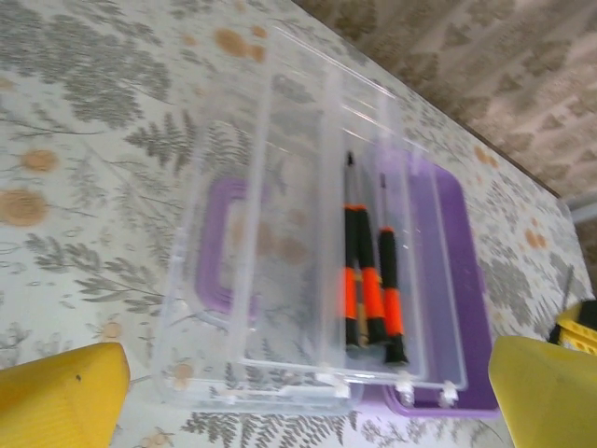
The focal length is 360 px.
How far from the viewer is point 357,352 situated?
8.44 inches

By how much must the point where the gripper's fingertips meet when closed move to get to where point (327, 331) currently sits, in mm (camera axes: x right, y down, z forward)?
(13, 26, 110)

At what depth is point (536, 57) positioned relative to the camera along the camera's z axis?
57.9 cm

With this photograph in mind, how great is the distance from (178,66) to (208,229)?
176 mm

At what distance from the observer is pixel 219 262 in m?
0.31

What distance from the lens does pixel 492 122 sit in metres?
0.70

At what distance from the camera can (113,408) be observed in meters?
0.09

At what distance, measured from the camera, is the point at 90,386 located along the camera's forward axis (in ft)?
0.26

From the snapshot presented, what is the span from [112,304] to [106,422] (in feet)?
0.62

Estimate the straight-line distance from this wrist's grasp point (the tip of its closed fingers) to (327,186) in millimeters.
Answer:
173

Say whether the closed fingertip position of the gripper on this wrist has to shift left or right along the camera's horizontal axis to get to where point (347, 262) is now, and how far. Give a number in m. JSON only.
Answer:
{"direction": "right", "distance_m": 0.027}

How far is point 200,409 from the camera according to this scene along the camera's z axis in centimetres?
26.1

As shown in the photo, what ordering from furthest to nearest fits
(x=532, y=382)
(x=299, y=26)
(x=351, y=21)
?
(x=351, y=21)
(x=299, y=26)
(x=532, y=382)

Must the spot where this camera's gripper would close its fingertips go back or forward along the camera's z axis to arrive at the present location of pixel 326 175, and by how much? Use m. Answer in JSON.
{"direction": "forward", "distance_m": 0.165}

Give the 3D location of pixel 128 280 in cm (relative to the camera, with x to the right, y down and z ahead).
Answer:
(-12.8, 4.1, 26.6)

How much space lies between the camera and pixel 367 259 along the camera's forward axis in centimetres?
24.0

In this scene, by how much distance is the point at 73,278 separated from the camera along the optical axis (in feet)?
0.81

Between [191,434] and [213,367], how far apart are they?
46 millimetres

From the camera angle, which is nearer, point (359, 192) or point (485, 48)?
point (359, 192)

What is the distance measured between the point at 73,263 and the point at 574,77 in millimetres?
757

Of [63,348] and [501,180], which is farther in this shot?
[501,180]

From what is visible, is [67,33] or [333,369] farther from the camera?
[67,33]

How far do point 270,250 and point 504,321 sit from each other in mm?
383

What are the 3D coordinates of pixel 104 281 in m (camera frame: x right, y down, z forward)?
(-0.141, 0.040, 0.257)

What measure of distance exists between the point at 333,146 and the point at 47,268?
0.21 m

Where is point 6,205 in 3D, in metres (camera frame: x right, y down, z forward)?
(-0.198, -0.013, 0.242)

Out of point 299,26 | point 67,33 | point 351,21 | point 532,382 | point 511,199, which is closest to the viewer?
point 532,382
